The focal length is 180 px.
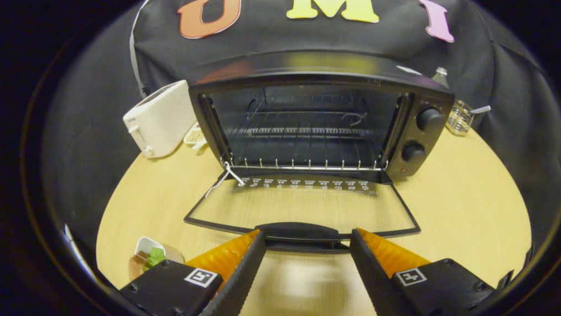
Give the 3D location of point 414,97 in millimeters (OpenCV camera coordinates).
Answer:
(143, -80, 142)

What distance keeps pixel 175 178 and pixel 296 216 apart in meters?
0.275

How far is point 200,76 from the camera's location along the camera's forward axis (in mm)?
593

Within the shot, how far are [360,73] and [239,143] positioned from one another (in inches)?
9.32

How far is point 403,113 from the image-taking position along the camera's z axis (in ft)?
0.530

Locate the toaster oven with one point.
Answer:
(320, 123)

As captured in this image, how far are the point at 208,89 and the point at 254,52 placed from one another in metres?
0.479

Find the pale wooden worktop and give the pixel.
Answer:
(463, 200)

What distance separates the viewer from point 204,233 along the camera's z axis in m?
0.232

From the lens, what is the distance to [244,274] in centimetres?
8.6

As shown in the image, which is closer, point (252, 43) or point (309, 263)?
point (309, 263)

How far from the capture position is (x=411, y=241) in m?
0.171

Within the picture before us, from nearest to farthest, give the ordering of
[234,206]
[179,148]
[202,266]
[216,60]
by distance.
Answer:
[202,266], [234,206], [179,148], [216,60]

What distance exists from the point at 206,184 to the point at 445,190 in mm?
461

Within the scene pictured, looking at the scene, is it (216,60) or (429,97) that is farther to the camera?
(216,60)

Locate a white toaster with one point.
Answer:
(158, 119)

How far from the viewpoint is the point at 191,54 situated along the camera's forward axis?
52.0cm

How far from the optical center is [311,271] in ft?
0.573

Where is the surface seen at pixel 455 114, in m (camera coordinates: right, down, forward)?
(0.536, -0.173, 0.326)

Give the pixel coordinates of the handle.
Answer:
[301,233]

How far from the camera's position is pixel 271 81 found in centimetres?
17.2
